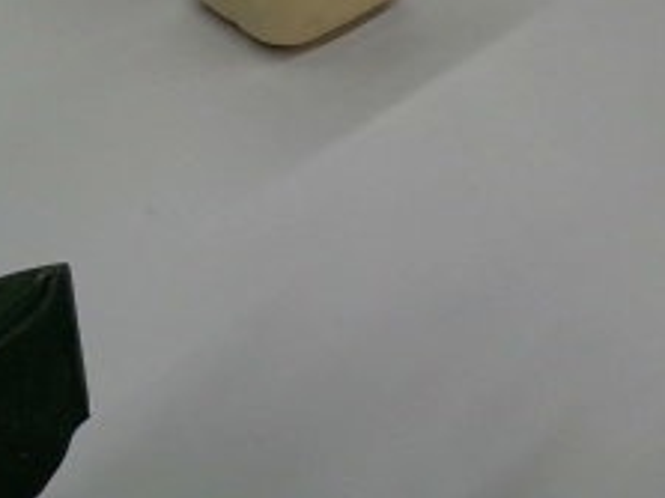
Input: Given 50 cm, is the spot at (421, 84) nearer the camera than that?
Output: yes
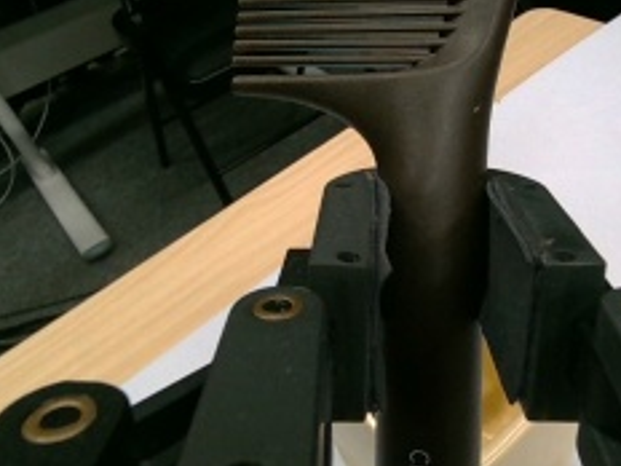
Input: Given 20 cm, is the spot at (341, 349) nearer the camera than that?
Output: yes
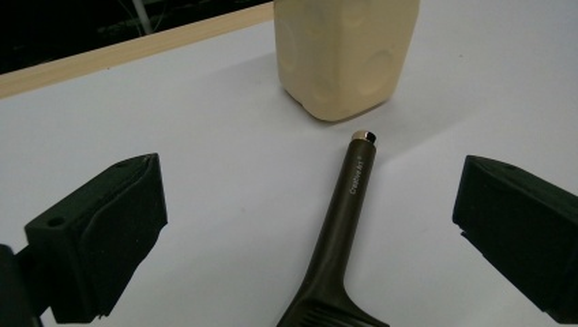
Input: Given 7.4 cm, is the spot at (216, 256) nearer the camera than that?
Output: no
